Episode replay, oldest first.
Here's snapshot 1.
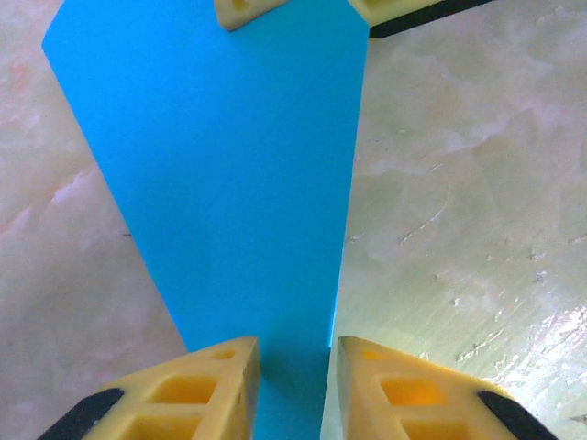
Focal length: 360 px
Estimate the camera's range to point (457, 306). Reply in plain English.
Close to 108 mm.
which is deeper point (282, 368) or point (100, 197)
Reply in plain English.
Point (100, 197) lies farther out.
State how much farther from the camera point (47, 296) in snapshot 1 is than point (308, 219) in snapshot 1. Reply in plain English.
33 mm more distance.
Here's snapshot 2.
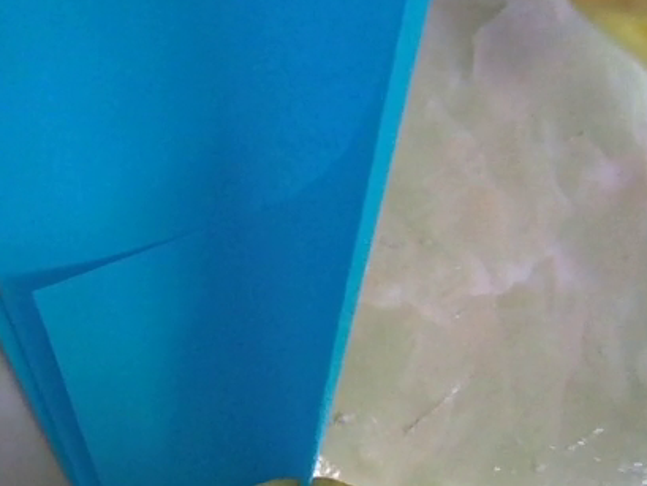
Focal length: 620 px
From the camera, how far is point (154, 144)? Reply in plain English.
That's 93 mm.
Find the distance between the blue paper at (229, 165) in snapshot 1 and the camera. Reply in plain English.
Roughly 101 mm.
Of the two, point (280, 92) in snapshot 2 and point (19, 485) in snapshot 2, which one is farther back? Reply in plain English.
Point (280, 92) in snapshot 2, I'd say.
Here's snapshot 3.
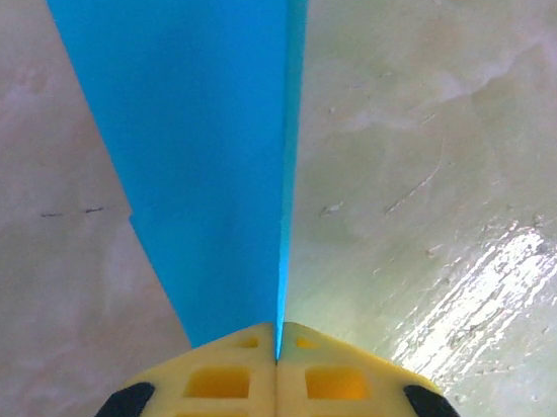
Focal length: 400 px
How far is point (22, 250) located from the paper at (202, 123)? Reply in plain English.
The distance is about 62 mm.
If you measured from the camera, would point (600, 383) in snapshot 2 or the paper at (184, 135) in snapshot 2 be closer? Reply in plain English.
The paper at (184, 135) in snapshot 2 sits closer.
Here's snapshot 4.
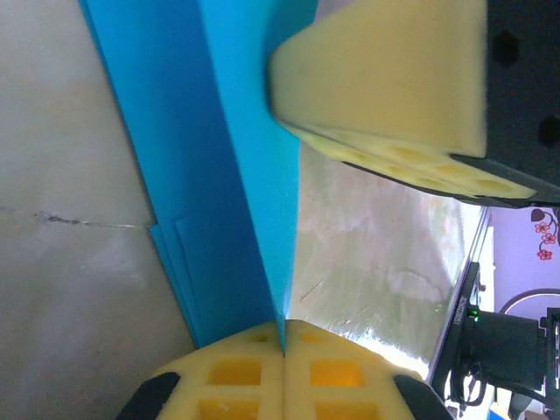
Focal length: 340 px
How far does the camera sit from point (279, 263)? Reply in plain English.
84 mm from the camera.
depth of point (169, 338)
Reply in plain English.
75 mm from the camera.
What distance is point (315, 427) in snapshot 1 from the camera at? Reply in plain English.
Somewhere near 96 mm.
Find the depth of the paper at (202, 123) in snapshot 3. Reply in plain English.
I'd estimate 104 mm.
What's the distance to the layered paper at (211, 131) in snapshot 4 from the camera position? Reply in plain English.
About 68 mm from the camera.
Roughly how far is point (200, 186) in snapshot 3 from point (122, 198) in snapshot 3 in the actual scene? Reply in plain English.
They're about 23 mm apart.
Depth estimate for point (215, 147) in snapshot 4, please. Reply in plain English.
Somewhere near 69 mm.
